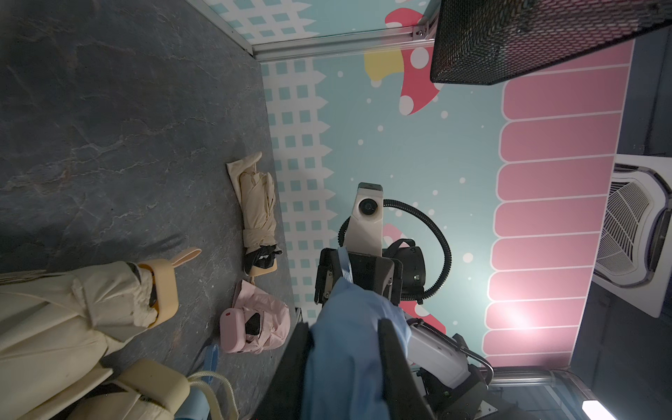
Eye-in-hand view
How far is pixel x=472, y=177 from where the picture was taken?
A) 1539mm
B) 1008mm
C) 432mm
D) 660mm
D)
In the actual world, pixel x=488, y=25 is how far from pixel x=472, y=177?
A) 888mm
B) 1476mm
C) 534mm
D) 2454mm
C)
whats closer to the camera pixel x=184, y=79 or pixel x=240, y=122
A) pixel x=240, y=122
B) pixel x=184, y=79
B)
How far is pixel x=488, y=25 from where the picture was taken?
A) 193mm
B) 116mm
A)
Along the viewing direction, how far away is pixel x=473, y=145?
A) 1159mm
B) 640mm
B)
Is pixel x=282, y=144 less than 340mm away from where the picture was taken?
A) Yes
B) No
B)
